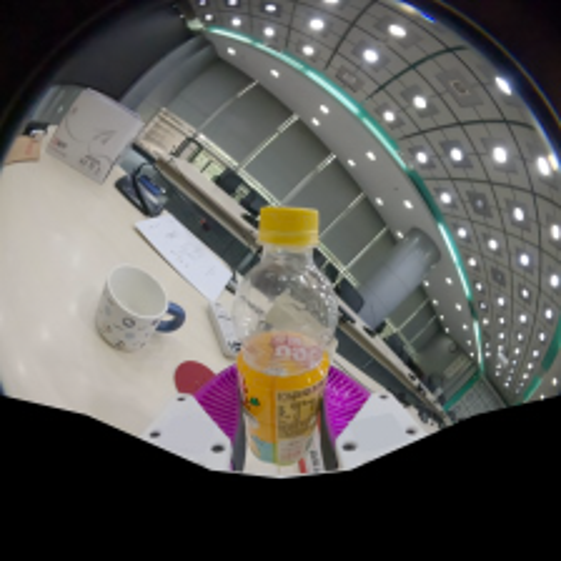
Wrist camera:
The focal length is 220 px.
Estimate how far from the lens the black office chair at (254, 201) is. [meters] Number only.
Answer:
4.614
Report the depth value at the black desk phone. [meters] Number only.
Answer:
0.535
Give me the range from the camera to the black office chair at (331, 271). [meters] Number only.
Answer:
6.059
